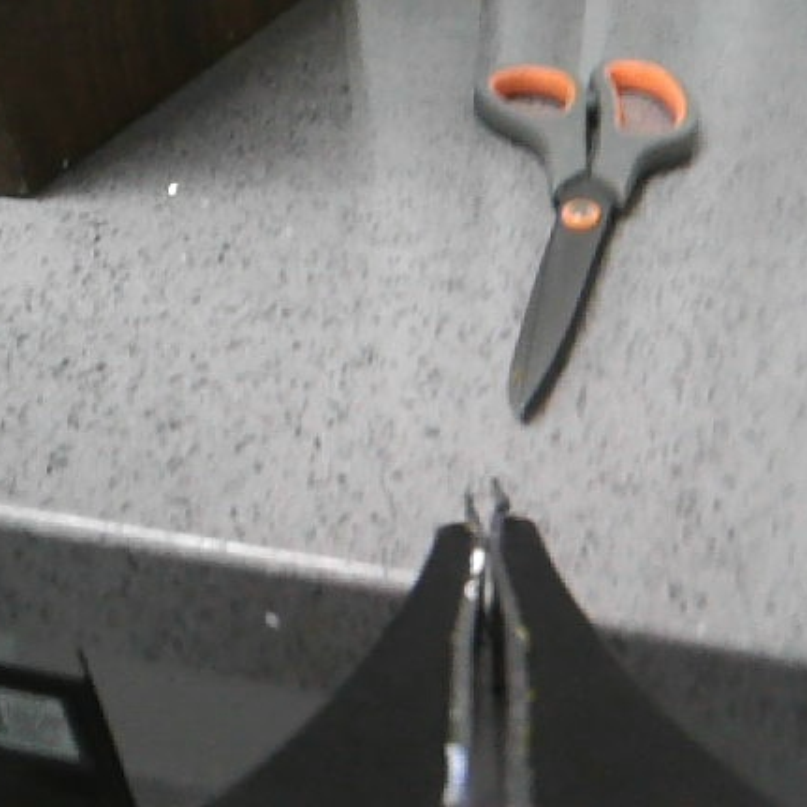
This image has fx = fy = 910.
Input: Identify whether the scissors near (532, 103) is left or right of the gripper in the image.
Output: right
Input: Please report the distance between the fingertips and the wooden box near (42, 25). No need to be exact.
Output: 233 mm
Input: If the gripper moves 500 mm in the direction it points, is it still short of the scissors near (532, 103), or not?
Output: nope
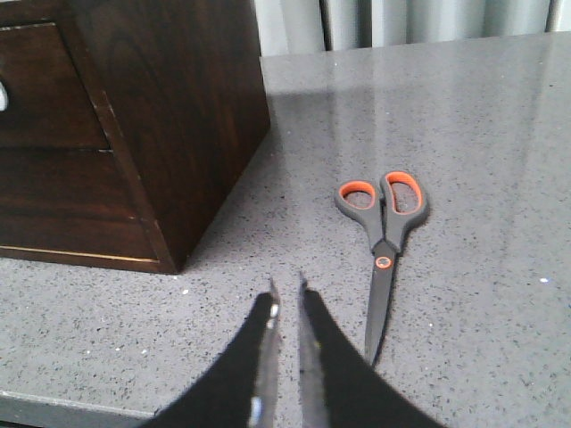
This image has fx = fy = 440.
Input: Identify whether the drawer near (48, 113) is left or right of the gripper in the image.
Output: left
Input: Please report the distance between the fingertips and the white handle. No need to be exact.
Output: 255 mm
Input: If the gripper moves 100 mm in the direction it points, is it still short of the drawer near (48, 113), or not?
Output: yep
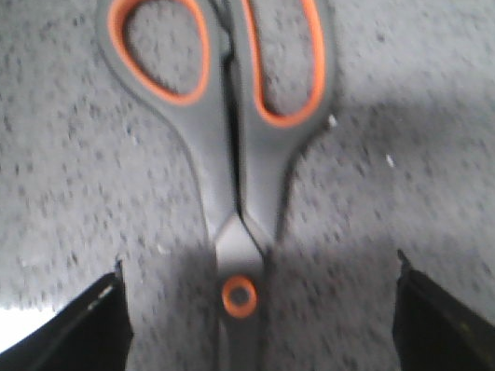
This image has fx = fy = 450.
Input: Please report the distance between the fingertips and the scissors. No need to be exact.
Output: 45 mm
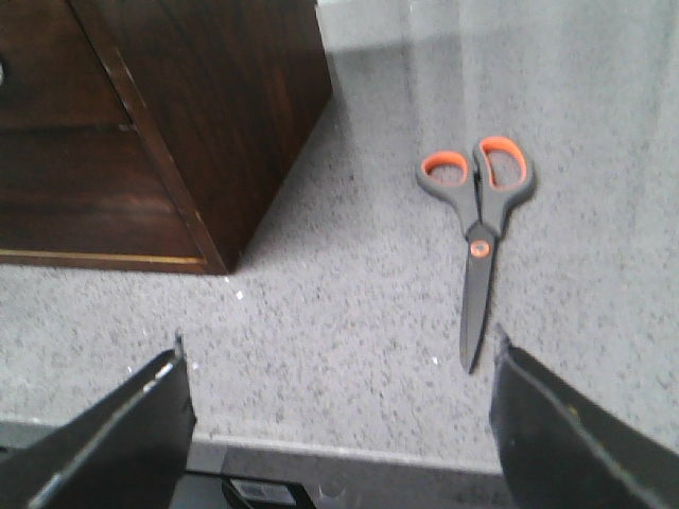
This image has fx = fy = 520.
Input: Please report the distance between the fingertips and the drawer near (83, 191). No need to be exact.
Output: 265 mm
